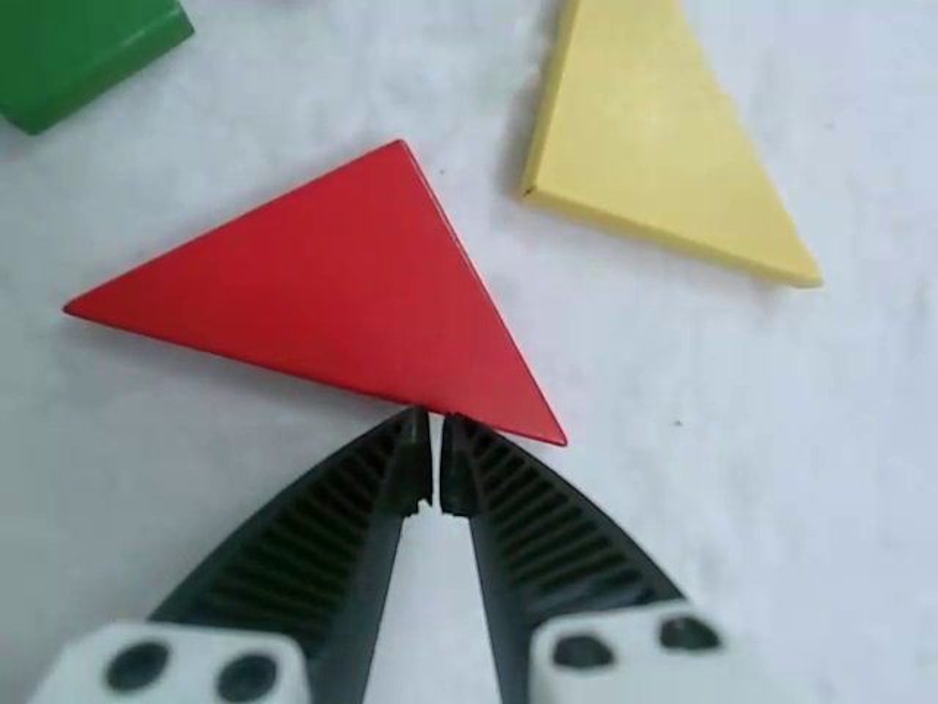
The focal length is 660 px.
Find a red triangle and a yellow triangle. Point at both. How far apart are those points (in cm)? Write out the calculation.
Red triangle: at (324, 294), depth ≈ 12.5 cm
Yellow triangle: at (660, 147), depth ≈ 13.9 cm
Gap in the image plane ≈ 7.4 cm
Depth gap = 13.9 - 12.5 = 1.4 cm
Total distance = √(gap in the image plane² + depth gap²) = √(7.4² + 1.4²) = 7.5 cm
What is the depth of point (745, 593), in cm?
15.0
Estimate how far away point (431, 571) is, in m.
0.137
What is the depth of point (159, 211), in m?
0.130
